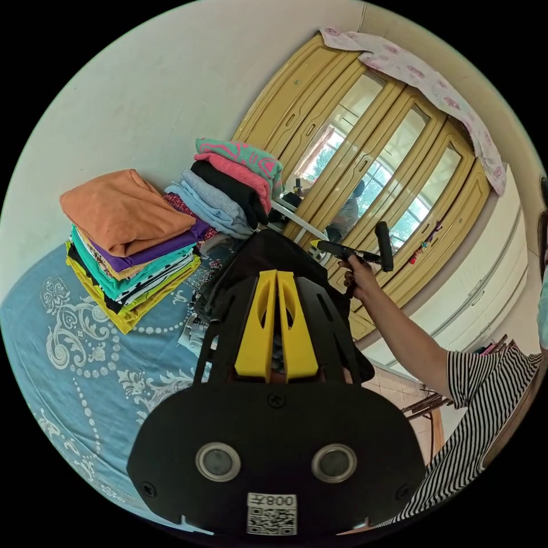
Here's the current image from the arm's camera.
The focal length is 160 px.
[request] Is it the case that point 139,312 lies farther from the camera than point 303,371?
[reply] Yes
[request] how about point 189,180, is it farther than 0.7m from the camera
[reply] No
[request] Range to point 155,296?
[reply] 0.292m
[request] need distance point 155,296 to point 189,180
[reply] 0.373m
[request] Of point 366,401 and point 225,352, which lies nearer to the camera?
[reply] Point 366,401
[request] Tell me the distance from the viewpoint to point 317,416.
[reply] 0.040m
